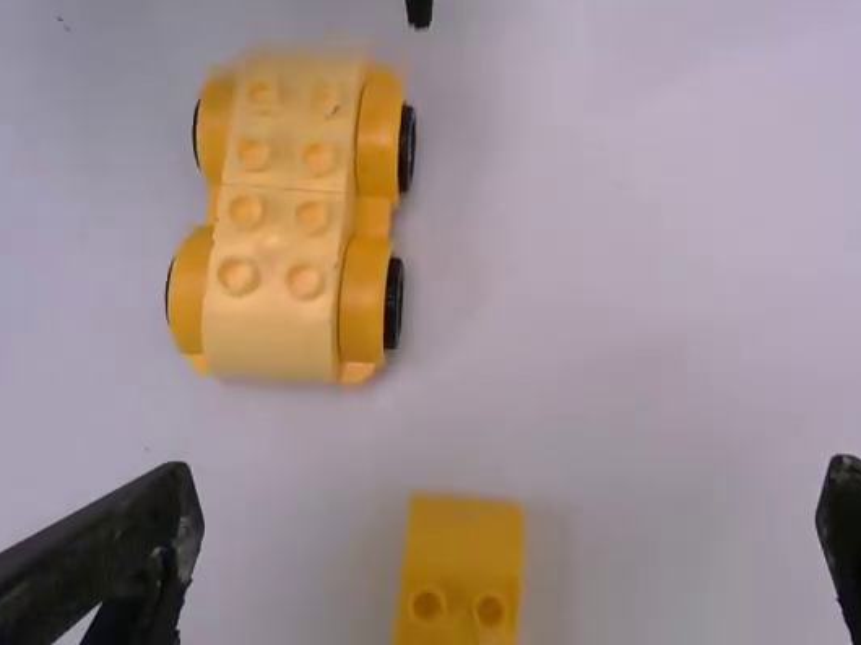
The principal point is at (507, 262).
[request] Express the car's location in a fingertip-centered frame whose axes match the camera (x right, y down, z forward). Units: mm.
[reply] (-58, -47, 66)
